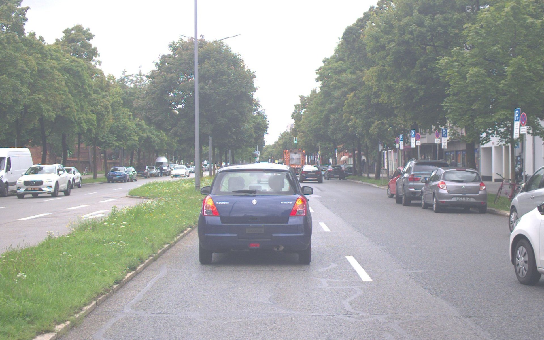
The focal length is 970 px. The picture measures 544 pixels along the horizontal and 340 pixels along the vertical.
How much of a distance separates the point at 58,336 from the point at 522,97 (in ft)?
87.9

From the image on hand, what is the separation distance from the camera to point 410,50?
1556 inches

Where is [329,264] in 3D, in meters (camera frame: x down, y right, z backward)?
(1.48, 0.90, -14.83)

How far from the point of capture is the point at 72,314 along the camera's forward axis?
28.9ft

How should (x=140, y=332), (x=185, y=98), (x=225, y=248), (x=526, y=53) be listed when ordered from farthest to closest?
(x=185, y=98) > (x=526, y=53) > (x=225, y=248) > (x=140, y=332)

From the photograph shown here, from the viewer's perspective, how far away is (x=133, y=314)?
9855 mm

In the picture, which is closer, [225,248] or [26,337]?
[26,337]

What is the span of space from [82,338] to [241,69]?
49702mm

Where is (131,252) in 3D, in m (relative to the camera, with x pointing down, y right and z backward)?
(1.21, -1.95, -13.66)

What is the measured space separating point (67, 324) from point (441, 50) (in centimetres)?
3790

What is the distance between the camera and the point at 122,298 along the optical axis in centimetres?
1096

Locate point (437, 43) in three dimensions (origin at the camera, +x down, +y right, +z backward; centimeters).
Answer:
(-554, 759, -4409)

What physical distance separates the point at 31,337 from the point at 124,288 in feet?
11.2

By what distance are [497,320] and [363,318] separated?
1.33 meters

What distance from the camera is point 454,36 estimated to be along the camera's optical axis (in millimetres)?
38320

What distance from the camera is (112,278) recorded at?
11358 millimetres

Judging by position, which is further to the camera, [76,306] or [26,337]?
[76,306]

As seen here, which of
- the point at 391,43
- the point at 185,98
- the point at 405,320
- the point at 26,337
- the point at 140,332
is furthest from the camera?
the point at 185,98

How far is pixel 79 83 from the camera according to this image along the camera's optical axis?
71864mm

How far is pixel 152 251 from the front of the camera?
14.6 metres

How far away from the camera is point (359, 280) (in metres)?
12.8

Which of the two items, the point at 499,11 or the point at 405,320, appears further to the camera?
the point at 499,11

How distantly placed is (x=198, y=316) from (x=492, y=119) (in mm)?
24909
